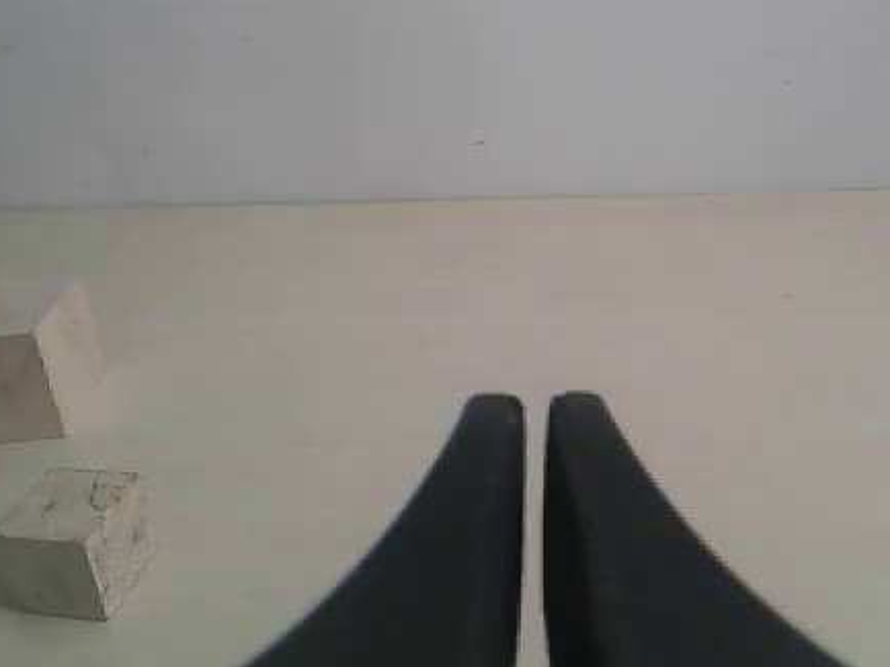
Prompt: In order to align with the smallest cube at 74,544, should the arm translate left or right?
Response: Left.

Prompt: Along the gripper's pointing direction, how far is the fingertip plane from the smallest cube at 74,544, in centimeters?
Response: Roughly 20.1 cm.

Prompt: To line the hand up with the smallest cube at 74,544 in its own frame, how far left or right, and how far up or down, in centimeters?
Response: Left 16.2 cm and down 17.8 cm.

